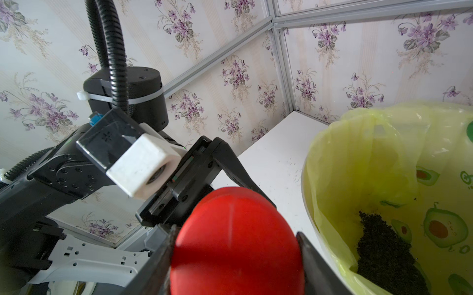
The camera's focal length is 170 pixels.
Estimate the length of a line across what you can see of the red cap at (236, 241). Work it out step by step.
True span ~ 6.0 cm
Endpoints: (176, 241), (296, 241)
Span in pixels = 296 - 176 = 120 px
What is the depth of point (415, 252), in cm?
31.6
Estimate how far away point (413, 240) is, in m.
0.32
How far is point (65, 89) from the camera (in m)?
0.45
